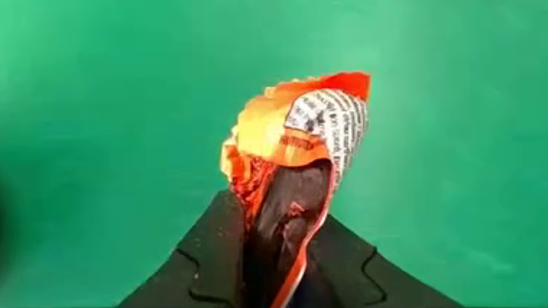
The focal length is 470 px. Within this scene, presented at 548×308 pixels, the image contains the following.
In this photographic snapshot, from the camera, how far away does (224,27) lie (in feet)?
0.839

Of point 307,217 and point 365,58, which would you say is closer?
point 307,217

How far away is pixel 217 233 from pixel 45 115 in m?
0.215

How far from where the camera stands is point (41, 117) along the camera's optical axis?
25.6cm

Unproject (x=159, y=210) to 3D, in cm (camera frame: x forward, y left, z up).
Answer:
(26.4, 6.6, -3.2)

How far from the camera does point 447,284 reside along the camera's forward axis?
27.4cm

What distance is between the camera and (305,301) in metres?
0.087

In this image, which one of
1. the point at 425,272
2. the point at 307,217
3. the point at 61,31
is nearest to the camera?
the point at 307,217

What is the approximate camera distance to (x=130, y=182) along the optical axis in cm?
26.2

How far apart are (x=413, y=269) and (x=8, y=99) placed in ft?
0.823

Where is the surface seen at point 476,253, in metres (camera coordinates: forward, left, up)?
(0.273, -0.110, -0.054)

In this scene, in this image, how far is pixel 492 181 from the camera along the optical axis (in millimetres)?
269

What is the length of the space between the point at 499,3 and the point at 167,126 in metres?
0.192

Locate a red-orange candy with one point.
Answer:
(301,149)

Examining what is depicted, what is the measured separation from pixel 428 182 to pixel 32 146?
0.738 ft

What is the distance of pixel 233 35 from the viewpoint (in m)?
0.256

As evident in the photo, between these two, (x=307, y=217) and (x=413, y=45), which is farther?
(x=413, y=45)

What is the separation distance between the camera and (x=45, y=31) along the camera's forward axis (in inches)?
9.91
